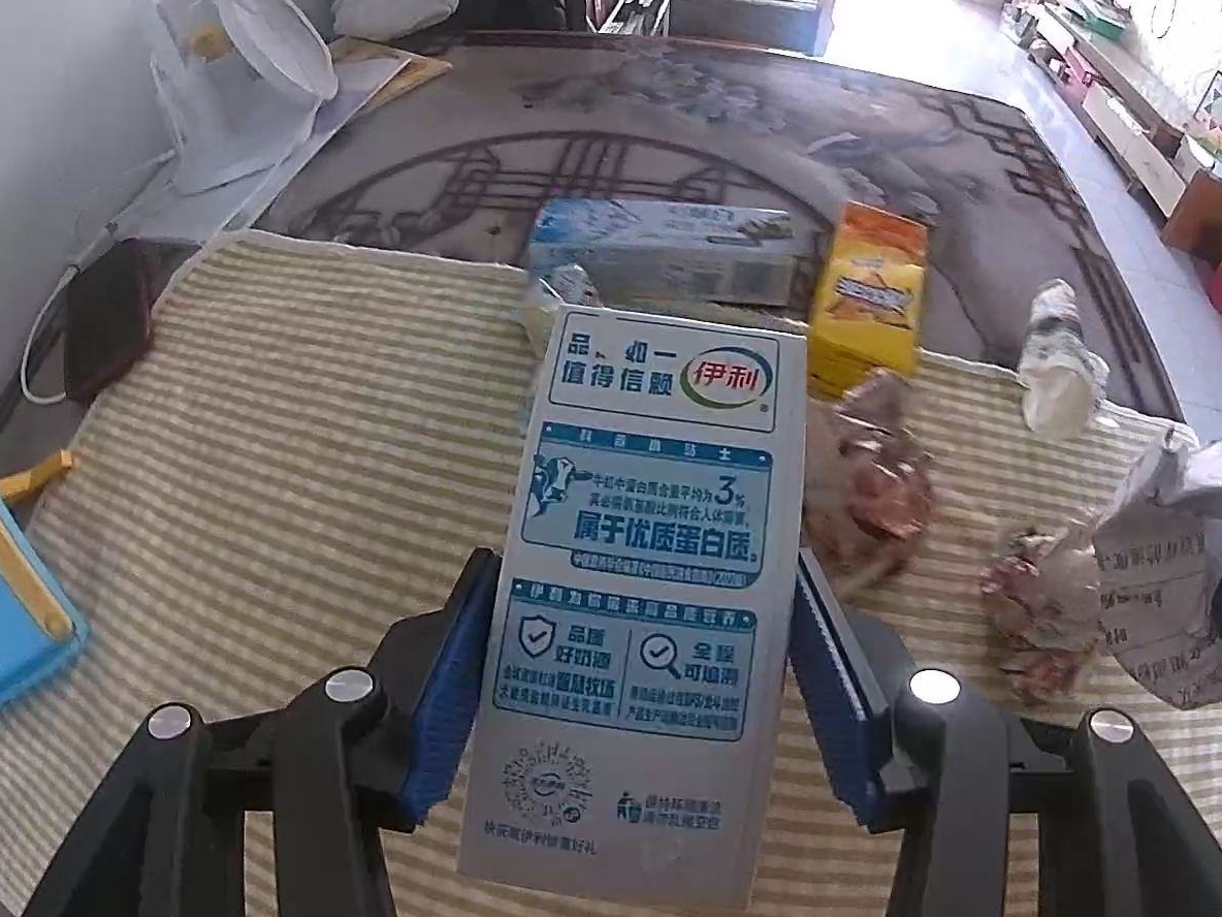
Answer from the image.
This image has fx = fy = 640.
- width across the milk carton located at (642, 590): 50 mm
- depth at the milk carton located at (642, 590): 103 mm
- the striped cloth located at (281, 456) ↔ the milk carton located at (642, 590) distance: 264 mm
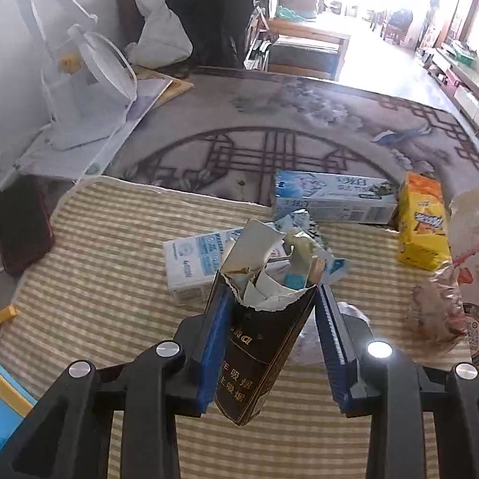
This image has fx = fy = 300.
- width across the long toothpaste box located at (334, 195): 58 mm
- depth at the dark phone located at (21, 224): 279 mm
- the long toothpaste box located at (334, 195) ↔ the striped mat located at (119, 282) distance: 251 mm
